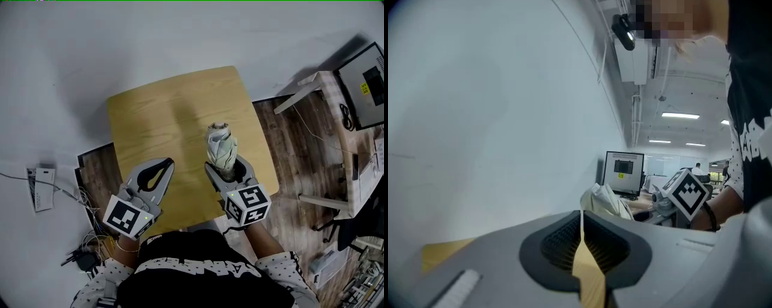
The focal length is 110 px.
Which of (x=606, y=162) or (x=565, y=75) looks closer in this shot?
(x=565, y=75)

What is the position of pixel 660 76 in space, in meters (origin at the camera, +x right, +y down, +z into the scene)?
(2.065, -2.038, 1.993)

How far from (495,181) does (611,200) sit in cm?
38.5

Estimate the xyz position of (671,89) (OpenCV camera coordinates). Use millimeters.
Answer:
(2695, -1953, 2296)

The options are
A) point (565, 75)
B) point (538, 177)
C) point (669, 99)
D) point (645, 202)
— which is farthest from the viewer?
point (669, 99)

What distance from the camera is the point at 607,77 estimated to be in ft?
5.125

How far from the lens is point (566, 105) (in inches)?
26.12

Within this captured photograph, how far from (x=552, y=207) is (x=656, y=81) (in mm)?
3610

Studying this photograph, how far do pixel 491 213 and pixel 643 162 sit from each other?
124.4 cm

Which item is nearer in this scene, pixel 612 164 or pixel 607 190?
pixel 607 190

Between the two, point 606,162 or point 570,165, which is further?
point 606,162

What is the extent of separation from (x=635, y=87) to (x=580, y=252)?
3.468 meters

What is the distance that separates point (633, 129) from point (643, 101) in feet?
3.896

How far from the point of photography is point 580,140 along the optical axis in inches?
33.88

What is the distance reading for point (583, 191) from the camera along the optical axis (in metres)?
0.967

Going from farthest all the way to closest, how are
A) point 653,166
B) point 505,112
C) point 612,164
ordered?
point 653,166 → point 612,164 → point 505,112

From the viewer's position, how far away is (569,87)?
2.197ft

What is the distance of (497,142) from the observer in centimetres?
32.3

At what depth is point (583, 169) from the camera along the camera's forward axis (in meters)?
0.938

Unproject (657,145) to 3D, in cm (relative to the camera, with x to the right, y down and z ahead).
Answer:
(391.1, -43.8, 461.5)

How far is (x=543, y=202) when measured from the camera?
524 mm

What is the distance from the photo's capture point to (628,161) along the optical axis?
1.092 meters

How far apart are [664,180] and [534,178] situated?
1578 mm
